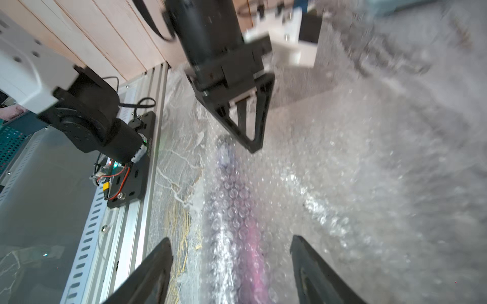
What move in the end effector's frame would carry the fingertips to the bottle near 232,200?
Left by 0.2 inches, then down by 2.7 inches, then forward by 4.4 inches
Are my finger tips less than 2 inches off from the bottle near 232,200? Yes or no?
No
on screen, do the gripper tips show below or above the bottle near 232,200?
Below
